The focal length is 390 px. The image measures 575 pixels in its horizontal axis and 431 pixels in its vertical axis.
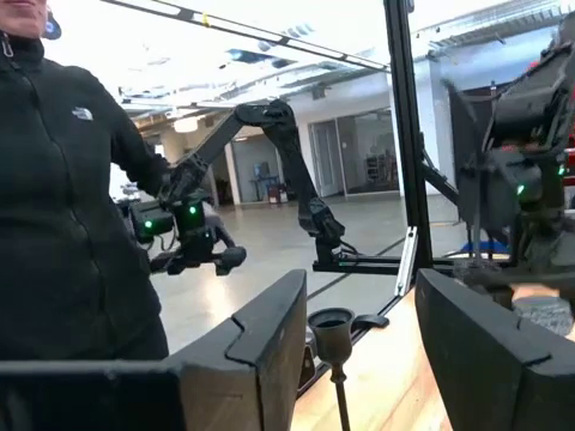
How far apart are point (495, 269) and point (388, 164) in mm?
4709

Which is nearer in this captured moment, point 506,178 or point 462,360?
point 462,360

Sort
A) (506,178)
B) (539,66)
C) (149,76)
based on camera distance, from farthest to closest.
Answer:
(149,76) > (539,66) > (506,178)

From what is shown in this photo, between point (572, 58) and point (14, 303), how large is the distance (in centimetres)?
69.3

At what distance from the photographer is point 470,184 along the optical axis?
1.235 feet

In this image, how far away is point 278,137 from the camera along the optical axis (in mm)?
861

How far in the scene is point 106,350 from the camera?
550mm

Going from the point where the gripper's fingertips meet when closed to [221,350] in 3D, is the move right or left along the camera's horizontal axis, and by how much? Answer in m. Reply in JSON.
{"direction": "left", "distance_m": 0.031}

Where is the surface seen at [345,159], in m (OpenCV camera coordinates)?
(0.776, -0.731, 5.083)

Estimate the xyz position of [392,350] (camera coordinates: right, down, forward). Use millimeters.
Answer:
(145, 185, 523)

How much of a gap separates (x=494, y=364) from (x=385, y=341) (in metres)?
0.522

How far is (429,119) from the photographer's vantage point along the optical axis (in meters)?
4.695

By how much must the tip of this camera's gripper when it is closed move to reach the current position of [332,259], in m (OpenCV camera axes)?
(0.091, 0.087, 0.832)

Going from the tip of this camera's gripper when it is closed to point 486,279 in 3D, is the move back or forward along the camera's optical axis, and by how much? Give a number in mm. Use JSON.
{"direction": "forward", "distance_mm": 302}

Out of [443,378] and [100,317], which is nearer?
[443,378]

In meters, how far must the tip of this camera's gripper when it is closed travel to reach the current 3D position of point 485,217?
0.315

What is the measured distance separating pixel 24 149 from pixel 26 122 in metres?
0.037

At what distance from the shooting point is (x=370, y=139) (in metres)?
4.975

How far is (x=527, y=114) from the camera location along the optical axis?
382 millimetres

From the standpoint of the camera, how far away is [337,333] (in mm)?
240

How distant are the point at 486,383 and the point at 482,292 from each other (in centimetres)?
39.3

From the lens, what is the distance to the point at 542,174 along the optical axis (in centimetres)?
36.9

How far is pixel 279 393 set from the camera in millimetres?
73

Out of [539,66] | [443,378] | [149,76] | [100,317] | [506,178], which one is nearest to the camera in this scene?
[443,378]

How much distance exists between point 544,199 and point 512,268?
0.081 metres

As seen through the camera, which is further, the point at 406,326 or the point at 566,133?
the point at 406,326

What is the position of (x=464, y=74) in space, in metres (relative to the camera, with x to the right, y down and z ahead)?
(2.156, -1.715, 4.563)
